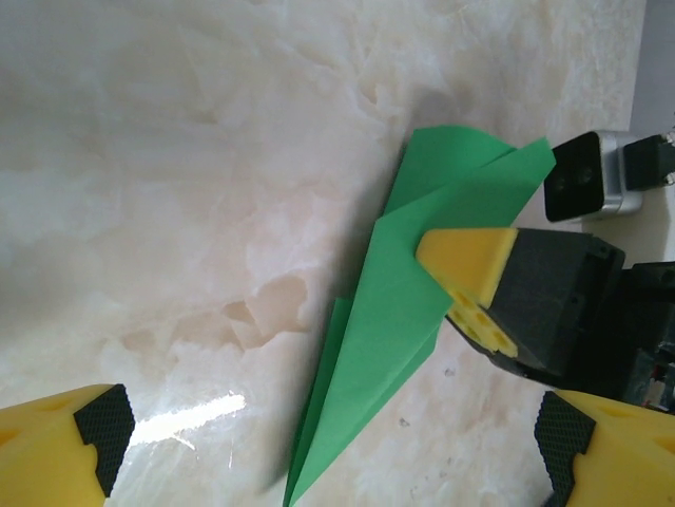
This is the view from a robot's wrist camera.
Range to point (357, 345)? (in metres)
0.182 m
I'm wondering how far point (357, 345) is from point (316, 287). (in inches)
1.2 in
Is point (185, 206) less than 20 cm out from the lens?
yes
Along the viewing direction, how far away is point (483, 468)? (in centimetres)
34.3 cm
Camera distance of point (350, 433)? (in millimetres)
187 mm
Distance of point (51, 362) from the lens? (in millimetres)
116 mm
